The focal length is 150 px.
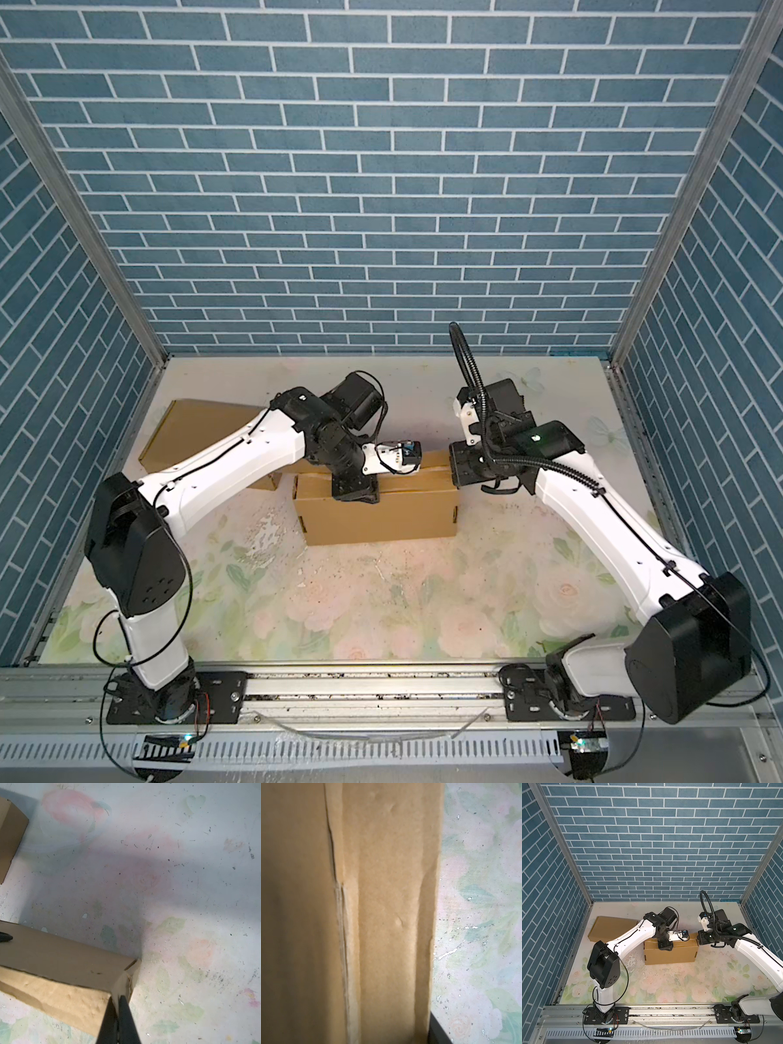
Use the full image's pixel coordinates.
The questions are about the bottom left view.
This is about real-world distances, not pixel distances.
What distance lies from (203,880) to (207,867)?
2.4 centimetres

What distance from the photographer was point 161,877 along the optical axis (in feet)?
0.945

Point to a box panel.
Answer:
(50, 950)

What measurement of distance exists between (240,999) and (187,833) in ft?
0.918

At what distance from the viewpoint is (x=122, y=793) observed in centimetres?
32.1

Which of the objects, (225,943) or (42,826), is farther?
(42,826)

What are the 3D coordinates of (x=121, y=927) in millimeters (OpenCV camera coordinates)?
(-18, 26, 284)

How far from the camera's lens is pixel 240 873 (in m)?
0.274

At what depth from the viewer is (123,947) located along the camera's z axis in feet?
0.916

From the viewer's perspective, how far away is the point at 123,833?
0.309 m

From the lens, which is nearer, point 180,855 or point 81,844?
point 180,855

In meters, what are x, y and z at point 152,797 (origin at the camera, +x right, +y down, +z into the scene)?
(0.042, -0.217, 0.311)

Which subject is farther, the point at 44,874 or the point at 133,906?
the point at 44,874

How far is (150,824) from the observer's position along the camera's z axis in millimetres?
304

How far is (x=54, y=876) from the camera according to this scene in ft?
1.039

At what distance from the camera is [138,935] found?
0.279 meters

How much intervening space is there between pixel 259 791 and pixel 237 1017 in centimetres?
35.8

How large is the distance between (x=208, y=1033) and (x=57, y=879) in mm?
390
